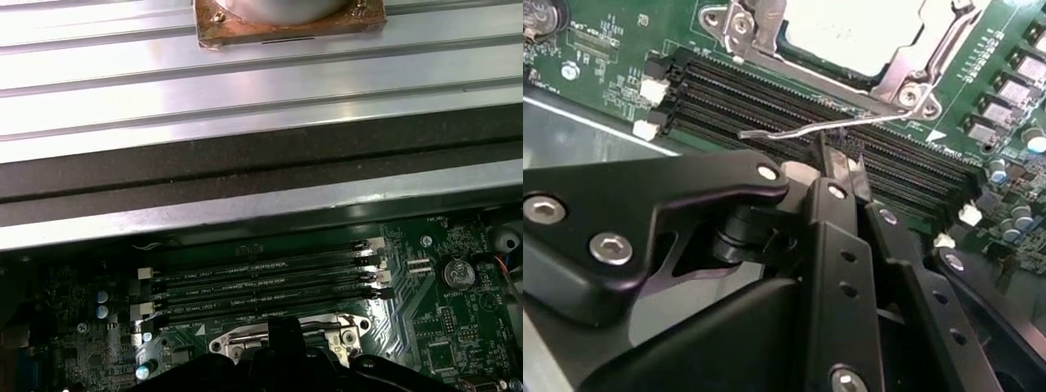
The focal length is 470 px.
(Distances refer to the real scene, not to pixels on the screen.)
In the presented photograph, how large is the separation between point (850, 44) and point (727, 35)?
0.153 ft

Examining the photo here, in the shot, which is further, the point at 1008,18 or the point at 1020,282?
the point at 1020,282

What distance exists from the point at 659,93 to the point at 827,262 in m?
0.12

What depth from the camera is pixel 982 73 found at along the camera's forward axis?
6.90 inches

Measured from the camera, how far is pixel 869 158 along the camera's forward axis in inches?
8.10

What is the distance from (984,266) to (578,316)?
212 mm

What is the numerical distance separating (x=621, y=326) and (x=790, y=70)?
130mm

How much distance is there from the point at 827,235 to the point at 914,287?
21 millimetres

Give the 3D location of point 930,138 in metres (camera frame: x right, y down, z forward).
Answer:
(0.062, -0.024, 0.197)

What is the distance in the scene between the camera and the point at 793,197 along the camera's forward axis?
122mm

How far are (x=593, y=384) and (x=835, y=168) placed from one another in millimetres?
100

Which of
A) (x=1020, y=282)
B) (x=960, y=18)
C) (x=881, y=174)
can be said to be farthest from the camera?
(x=1020, y=282)

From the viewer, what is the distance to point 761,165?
120mm

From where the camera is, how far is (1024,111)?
7.20 inches

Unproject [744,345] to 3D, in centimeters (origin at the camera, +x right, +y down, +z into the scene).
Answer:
(-0.6, 2.3, 7.4)

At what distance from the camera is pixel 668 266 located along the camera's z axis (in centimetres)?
10.0

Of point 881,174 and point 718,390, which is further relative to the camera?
point 881,174

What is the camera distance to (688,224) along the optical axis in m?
0.10

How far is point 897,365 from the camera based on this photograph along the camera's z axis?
3.28 inches

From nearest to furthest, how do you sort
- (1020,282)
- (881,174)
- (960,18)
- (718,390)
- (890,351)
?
1. (718,390)
2. (890,351)
3. (960,18)
4. (881,174)
5. (1020,282)

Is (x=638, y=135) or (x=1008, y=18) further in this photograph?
(x=638, y=135)

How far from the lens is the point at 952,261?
0.401 ft

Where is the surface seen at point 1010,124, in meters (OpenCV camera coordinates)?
(0.092, -0.029, 0.188)
